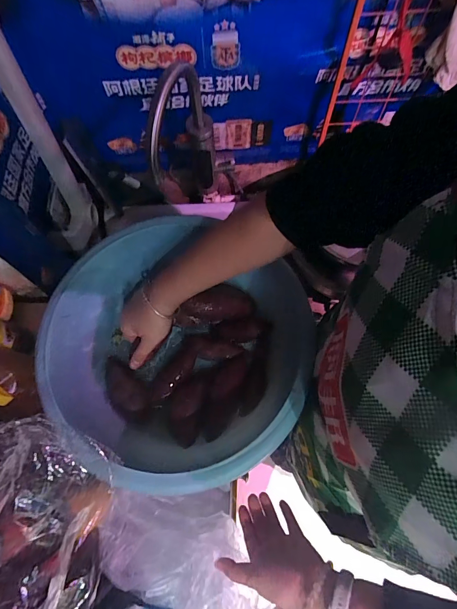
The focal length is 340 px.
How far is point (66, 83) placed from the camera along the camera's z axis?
63.8 cm

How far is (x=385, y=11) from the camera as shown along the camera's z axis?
1.815ft

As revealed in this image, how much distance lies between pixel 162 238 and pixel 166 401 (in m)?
0.262

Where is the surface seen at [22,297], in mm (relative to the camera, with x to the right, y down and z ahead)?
(-407, -14, 677)

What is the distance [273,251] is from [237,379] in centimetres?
23.5

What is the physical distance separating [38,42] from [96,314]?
1.510ft

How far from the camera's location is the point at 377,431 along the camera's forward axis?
231 millimetres

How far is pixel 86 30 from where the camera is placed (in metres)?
0.548

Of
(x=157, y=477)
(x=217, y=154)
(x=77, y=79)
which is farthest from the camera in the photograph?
(x=217, y=154)

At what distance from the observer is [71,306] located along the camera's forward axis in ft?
1.678

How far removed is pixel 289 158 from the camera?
2.848ft

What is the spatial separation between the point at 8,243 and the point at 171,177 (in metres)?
0.490

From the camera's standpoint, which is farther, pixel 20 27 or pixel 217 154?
pixel 217 154

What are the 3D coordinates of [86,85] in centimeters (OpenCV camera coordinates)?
(-26.7, -41.3, 64.5)

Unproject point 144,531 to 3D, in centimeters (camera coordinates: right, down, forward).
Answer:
(-11.5, 31.0, 46.6)

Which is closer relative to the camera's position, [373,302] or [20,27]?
[373,302]

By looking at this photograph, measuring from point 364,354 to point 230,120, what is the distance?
0.661 m

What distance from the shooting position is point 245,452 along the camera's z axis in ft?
1.344

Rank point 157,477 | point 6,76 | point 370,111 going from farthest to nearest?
point 370,111
point 6,76
point 157,477

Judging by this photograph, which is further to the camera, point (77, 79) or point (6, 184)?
point (77, 79)

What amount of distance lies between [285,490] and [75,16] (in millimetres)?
907

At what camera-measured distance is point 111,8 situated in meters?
0.525

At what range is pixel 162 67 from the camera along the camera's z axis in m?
0.617
